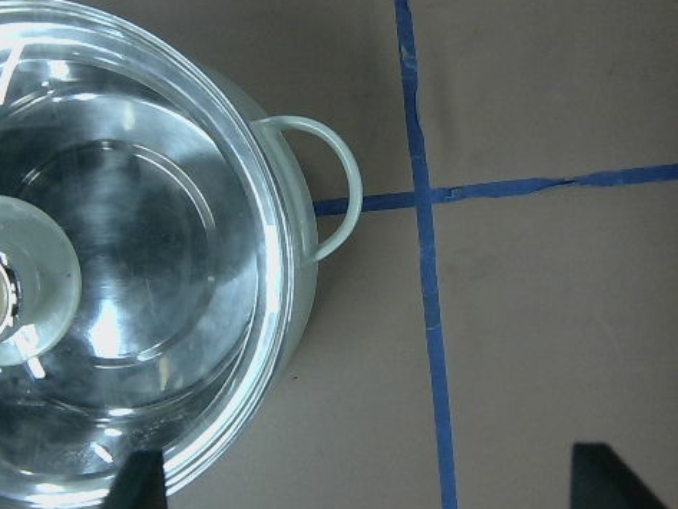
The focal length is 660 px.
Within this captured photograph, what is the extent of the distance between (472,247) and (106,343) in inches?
9.20

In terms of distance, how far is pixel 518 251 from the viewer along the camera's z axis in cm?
42.5

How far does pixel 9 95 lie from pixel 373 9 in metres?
0.220

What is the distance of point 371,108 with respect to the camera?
1.371 feet

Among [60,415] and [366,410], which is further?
[366,410]

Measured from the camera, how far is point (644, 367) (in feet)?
1.411

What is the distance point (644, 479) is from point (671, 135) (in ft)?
0.720

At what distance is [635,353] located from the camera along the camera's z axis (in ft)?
1.408

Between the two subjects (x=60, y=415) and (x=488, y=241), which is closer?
(x=60, y=415)

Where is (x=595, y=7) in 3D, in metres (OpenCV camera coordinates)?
(0.159, -0.153, 0.407)

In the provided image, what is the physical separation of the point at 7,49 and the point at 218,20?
0.146m

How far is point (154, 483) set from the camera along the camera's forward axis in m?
0.136

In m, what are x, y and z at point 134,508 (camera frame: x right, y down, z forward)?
(-0.037, 0.046, 0.122)

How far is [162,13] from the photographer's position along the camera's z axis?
416mm

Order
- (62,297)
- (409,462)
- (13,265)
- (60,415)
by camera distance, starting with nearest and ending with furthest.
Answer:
1. (13,265)
2. (62,297)
3. (60,415)
4. (409,462)

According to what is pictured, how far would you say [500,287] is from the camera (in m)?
0.427

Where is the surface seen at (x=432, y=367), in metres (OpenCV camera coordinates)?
(0.060, 0.073, 0.435)

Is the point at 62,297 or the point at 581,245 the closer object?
the point at 62,297

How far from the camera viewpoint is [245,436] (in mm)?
444

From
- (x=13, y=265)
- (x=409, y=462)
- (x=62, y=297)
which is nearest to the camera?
(x=13, y=265)

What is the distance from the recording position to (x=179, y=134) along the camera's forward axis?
36.2 cm

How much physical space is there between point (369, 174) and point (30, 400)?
24.0 centimetres

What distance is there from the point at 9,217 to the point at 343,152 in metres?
0.144
